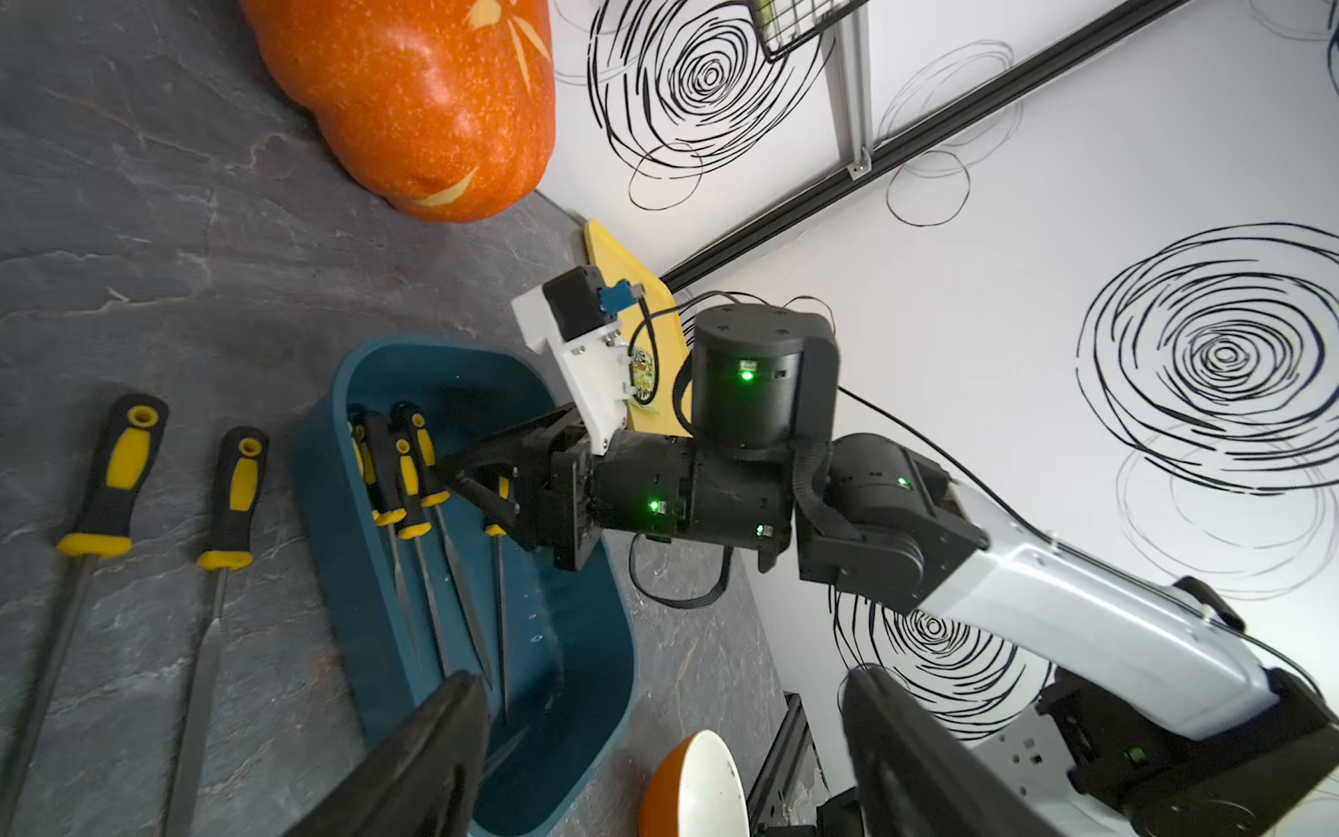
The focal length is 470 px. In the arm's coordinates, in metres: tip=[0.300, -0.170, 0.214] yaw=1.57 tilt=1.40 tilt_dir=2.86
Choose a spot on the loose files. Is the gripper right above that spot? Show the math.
Loose files: pixel (116, 478)
Going straight down, the gripper lands at: (190, 787)
Gap right in the picture ≈ -0.078 m
Gap up in the picture ≈ 0.080 m
Picture right, in the arm's axes = (cos(yaw), sin(yaw)) = (cos(1.57), sin(1.57)) = (0.001, 1.000)
Picture up, in the arm's axes = (-sin(yaw), cos(yaw)) = (-1.000, 0.001)
Move = gap right · picture right + gap up · picture up = -0.078 · (0.001, 1.000) + 0.080 · (-1.000, 0.001) = (-0.080, -0.078) m
Target = tip + move = (0.300, -0.170) + (-0.080, -0.078) = (0.220, -0.248) m
Length of the move = √((-0.080)² + (-0.078)²) = 0.112 m
Lined up (within 0.02 m)? 0.112 ≥ 0.02, so no
